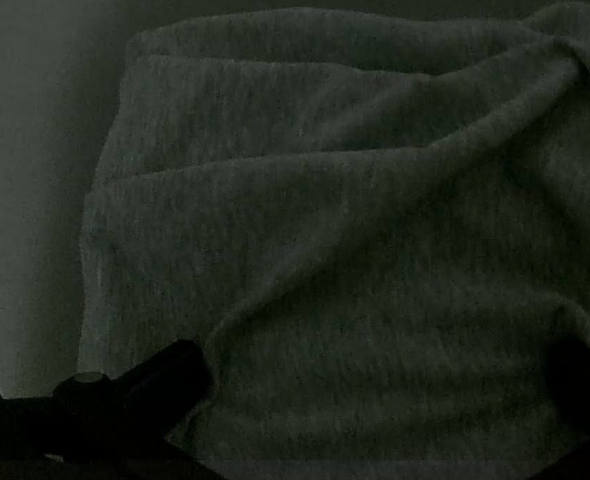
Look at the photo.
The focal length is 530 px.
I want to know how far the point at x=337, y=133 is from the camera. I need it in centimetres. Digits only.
14.5
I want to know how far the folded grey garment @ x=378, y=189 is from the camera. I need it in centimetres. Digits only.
13.1
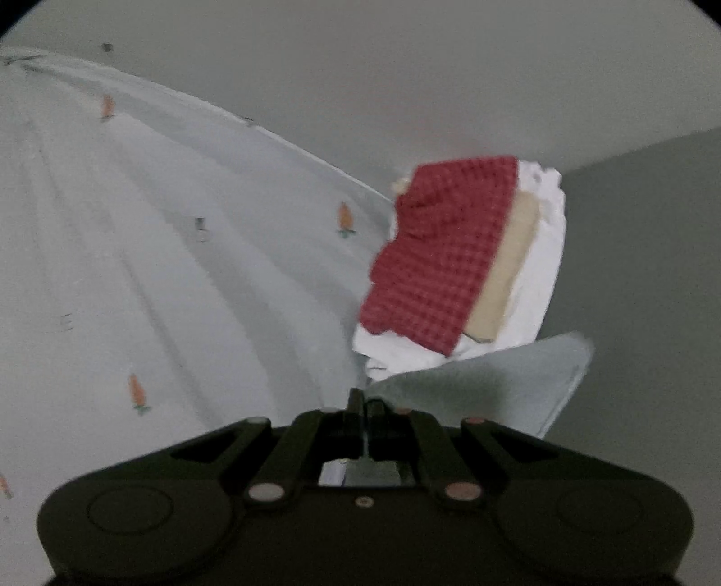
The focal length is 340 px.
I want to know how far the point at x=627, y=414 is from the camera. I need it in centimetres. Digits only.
22.2
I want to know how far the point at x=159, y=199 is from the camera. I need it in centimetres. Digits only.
47.4
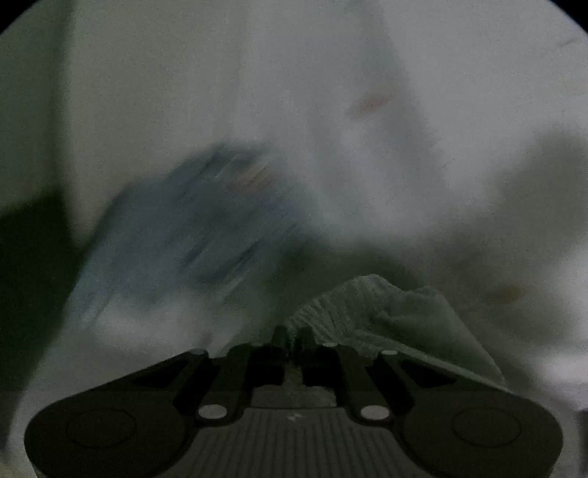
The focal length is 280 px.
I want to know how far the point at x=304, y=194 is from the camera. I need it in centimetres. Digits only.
64.5
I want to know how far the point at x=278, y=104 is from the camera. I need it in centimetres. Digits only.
56.3
